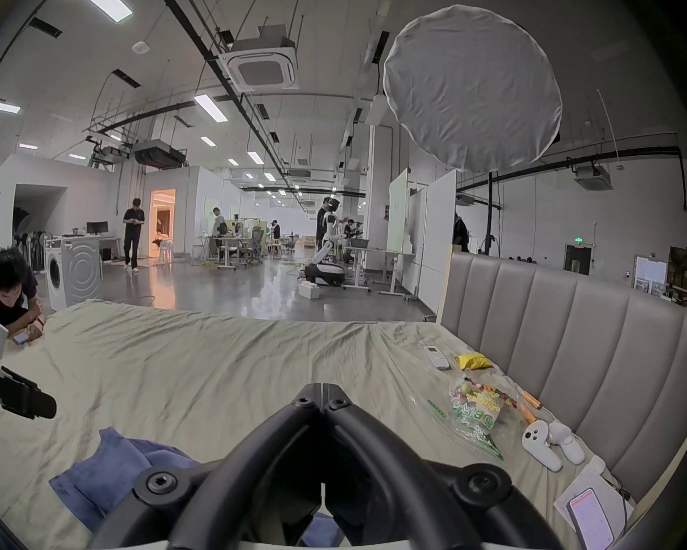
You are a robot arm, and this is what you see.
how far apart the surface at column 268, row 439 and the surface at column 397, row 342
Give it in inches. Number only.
32.9
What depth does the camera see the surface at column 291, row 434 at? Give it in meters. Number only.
0.068
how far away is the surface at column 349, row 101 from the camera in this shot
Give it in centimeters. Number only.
536.7
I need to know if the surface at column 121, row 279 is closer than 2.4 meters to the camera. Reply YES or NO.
NO
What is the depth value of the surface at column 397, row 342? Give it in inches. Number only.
33.1
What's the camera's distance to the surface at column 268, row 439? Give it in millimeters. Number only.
62
